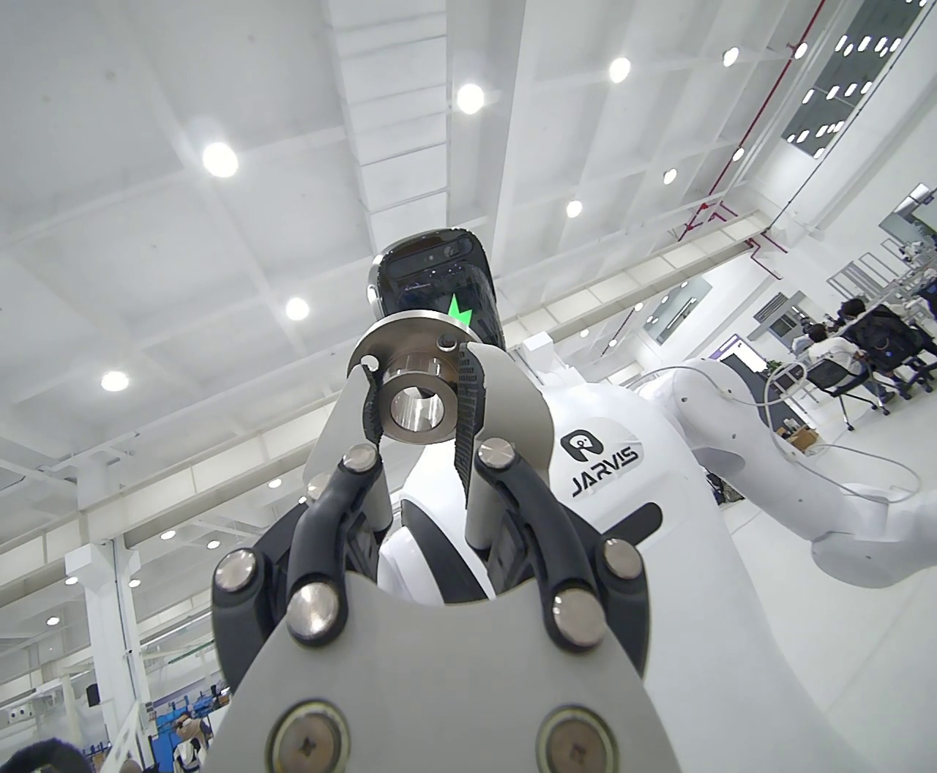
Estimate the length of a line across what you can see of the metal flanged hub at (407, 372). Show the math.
Physical size: about 5.1 cm
Opposite edges: (390, 437), (425, 311)
Apparent size = sqrt((425 - 390)^2 + (437 - 311)^2) = 131 px
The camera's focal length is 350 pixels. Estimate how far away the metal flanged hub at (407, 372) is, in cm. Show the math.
Distance from the camera = focal length * physical size / apparent size = 350 * 5.1 / 131 = 13.6 cm
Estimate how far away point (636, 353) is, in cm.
620.8
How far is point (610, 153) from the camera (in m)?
3.600
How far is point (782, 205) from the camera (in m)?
4.463
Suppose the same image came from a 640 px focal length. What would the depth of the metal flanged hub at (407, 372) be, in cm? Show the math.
Distance from the camera = focal length * physical size / apparent size = 640 * 5.1 / 131 = 24.9 cm
